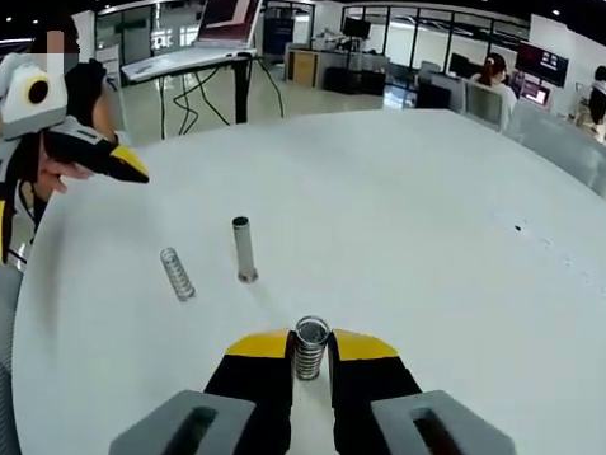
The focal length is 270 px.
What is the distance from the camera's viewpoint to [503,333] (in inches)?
7.11

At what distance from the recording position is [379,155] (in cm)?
48.5

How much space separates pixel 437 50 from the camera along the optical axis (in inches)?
153.51

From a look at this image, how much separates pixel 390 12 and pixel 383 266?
621.9 cm

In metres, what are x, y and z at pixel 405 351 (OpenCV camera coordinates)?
(0.076, 0.092, 0.174)

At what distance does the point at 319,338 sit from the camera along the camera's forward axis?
4.83 inches

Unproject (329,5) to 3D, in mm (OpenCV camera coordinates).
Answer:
(589, -4851, 4413)

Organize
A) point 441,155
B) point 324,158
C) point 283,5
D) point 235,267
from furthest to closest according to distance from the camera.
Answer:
point 283,5 > point 441,155 > point 324,158 > point 235,267

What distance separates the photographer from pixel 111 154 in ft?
0.639

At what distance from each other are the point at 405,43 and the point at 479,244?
5.759 meters

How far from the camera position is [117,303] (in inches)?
7.15

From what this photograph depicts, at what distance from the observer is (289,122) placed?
23.61 inches

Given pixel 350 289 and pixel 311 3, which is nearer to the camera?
pixel 350 289

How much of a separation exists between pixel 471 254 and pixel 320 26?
20.328 ft

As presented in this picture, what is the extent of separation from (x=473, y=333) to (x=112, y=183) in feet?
1.608

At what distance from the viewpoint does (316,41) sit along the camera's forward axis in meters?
4.266

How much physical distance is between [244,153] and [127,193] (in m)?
0.209

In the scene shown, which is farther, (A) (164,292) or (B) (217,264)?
(B) (217,264)

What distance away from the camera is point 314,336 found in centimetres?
12.6

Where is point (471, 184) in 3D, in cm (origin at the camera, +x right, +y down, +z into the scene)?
(32.0, -7.9, 43.5)

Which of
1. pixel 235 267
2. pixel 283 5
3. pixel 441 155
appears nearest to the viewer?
pixel 235 267

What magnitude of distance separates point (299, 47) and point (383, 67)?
1.646 meters
